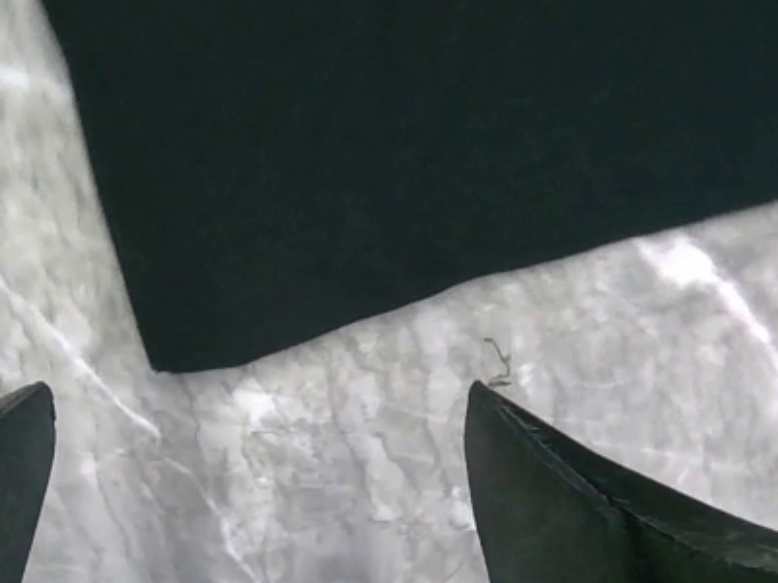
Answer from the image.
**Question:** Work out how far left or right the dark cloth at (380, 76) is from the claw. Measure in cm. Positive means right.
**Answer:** 3.0

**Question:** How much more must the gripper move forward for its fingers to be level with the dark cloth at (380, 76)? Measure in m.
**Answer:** 0.095

